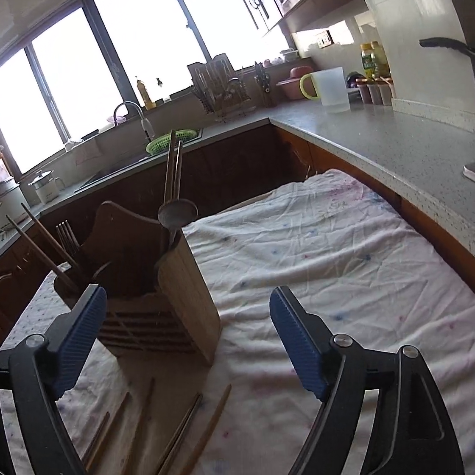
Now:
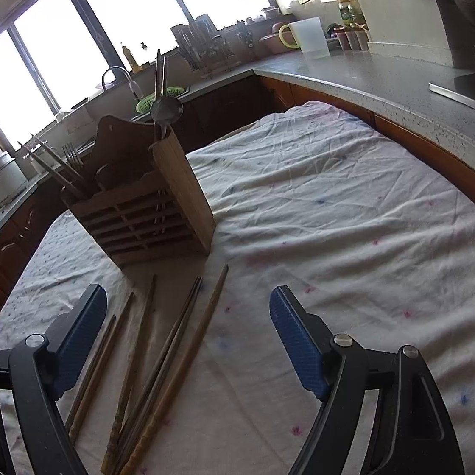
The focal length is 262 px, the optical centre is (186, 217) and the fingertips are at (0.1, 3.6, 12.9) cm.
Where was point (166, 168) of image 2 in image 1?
[172, 287]
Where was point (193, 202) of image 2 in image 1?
[199, 314]
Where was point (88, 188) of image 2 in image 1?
[83, 279]
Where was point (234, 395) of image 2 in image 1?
out of view
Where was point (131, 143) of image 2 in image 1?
[133, 239]
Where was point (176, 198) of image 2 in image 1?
[181, 319]
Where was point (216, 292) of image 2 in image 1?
[215, 414]
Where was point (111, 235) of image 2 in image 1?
[107, 333]
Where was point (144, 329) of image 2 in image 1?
[139, 437]
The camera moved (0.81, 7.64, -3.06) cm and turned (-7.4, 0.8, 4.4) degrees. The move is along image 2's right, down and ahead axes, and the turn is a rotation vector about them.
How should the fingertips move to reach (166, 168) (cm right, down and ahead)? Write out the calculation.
In image 1: (172, 287)
Lens distortion: small
Corrected for the turn = (172, 287) rotated by (7.4, -0.8, -4.4) degrees = (173, 253)
Parallax in y = 253 - 168 = 85 px
Pixels from centre = 253 - 217 = 36 px
Depth = (focal length * move down - pixels from centre * move ahead) / parallax = (262 * 7.64 - 36 * (-3.06)) / 85 = (2001.68 - (-110.16)) / 85 = 2111.84 / 85 = 24.8 cm
Right of the camera = (x - centre x) * depth / focal length = (166 - 186) * 24.8 / 262 = -1.9 cm
Down from the camera = (y - centre y) * depth / focal length = (168 - 217) * 24.8 / 262 = -4.6 cm
From the fingertips = (right, down, depth) - fingertips = (-1.9, -4.6, 24.8) - (0.1, 3.6, 12.9) = (-2.0, -8.2, 11.9) cm
Is that point where the fingertips would close? no
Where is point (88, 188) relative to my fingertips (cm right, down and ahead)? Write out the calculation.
In image 1: (83, 279)
Lens distortion: too large to triangulate
Estimated depth: about 29.9 cm
Right of the camera: about -11.8 cm
Down from the camera: about -3.5 cm
From the fingertips = (right, down, depth) - fingertips = (-11.8, -3.5, 29.9) - (0.1, 3.6, 12.9) = (-11.9, -7.1, 17.0) cm
Is that point where the fingertips would close? no
